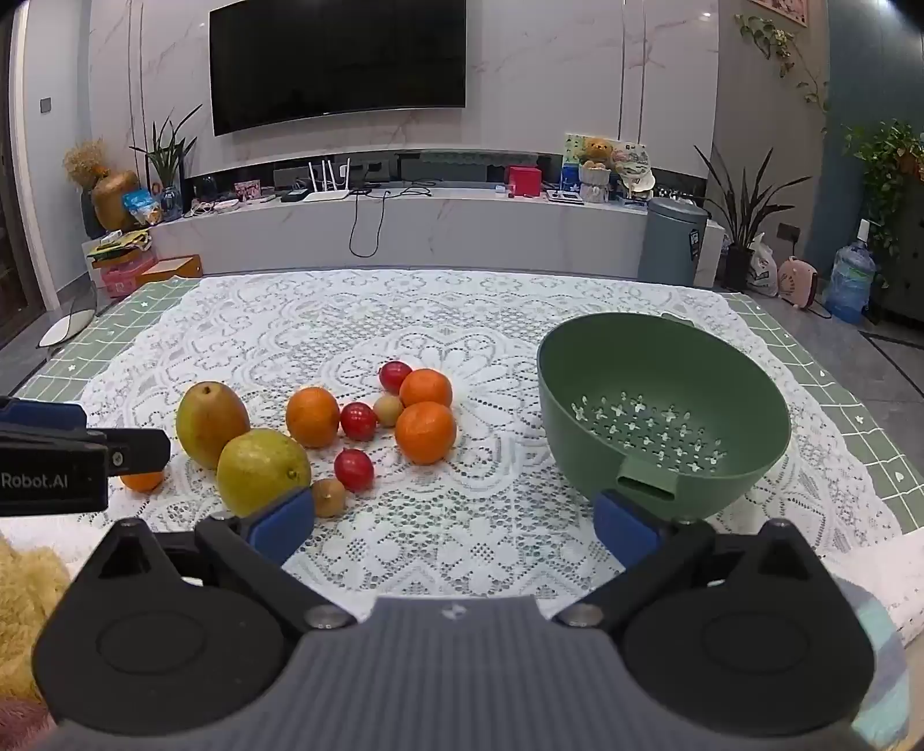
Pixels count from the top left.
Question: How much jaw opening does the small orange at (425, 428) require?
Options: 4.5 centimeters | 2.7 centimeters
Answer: 4.5 centimeters

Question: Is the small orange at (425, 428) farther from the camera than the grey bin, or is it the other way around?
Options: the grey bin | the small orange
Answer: the grey bin

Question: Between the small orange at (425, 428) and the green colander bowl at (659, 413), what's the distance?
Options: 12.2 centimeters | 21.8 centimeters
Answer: 21.8 centimeters

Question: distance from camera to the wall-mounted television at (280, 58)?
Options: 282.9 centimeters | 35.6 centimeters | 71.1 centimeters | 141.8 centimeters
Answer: 141.8 centimeters

